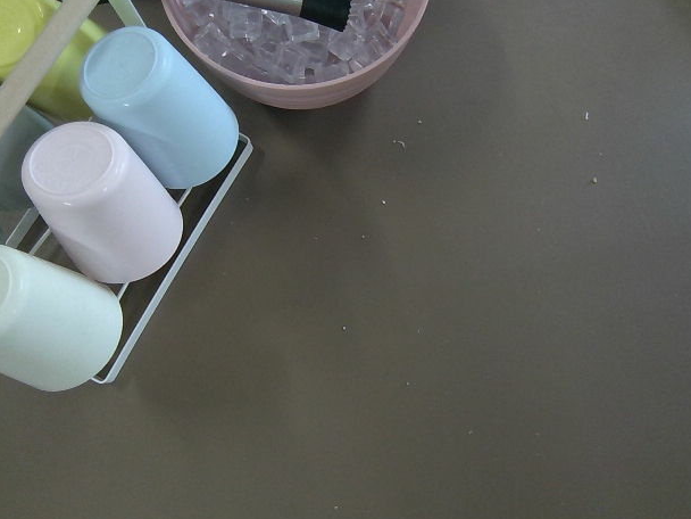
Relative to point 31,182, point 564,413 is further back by 5.2 inches.
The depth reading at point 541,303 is 16.8 inches.
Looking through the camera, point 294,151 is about 17.8 inches away.
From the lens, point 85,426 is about 15.9 inches away.
